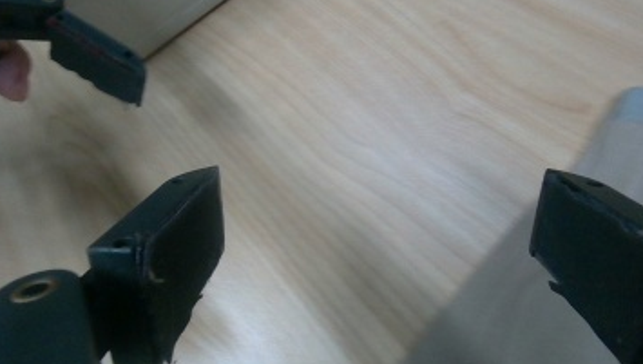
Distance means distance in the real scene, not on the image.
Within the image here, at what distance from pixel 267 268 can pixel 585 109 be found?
0.178m

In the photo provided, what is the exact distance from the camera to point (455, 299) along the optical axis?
0.165m

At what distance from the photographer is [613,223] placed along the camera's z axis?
2.73 inches

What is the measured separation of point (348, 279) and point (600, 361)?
10.2cm

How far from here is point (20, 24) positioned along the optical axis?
0.509ft

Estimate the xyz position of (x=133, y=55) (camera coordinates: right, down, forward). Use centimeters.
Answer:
(-7.7, -5.2, 16.3)

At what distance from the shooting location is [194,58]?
26.3 cm

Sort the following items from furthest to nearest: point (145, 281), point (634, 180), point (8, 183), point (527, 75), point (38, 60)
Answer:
point (38, 60) → point (8, 183) → point (527, 75) → point (634, 180) → point (145, 281)

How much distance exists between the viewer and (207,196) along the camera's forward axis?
0.086 metres

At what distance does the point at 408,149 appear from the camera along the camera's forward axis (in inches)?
7.96

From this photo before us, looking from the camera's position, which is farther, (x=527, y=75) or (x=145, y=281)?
(x=527, y=75)

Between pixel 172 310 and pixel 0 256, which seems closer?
pixel 172 310

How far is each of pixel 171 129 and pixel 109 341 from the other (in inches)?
7.40

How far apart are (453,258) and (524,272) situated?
0.029 m

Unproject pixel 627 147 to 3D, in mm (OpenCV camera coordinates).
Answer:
(146, -16, 180)

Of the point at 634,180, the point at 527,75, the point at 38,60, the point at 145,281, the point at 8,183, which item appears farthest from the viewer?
the point at 38,60

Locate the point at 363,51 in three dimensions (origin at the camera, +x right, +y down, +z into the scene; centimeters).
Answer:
(2.6, -8.0, 23.8)

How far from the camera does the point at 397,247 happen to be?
0.593ft

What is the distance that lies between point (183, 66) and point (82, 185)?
9.6 centimetres

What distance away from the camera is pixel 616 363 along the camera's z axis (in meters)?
0.143

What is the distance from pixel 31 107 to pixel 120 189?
0.107 metres

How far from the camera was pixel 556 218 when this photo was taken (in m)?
0.084

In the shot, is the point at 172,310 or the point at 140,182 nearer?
the point at 172,310
